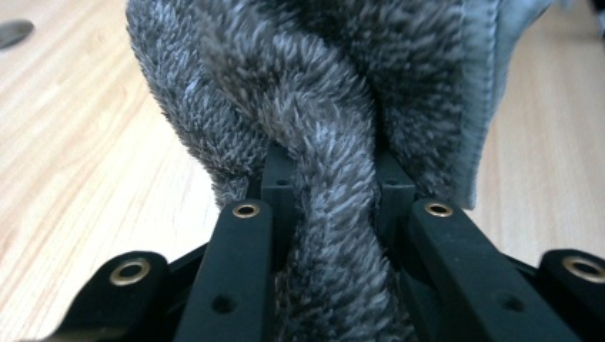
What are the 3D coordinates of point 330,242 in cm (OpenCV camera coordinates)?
(0.7, 1.9, 8.1)

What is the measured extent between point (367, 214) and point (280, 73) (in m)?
0.05

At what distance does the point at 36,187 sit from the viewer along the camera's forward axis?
0.655ft

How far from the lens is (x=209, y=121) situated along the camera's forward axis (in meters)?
0.10

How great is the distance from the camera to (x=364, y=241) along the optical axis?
8.3 cm

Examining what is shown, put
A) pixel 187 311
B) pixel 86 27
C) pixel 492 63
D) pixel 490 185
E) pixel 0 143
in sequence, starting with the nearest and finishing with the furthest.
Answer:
pixel 187 311 < pixel 492 63 < pixel 490 185 < pixel 0 143 < pixel 86 27

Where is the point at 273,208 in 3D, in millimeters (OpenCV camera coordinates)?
(-8, 10, 84)

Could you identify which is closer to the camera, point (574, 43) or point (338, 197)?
point (338, 197)

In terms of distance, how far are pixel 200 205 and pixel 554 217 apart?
0.655ft

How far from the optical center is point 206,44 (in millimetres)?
94

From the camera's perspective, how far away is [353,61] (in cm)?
9.1

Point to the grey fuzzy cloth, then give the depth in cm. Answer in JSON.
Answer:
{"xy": [314, 134], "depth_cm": 8.9}

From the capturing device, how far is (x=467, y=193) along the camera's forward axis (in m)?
0.10

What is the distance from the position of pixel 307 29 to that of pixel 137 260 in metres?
0.07

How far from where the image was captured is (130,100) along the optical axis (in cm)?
23.6

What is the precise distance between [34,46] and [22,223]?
0.19m

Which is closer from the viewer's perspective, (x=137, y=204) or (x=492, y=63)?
(x=492, y=63)

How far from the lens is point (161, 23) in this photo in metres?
0.10
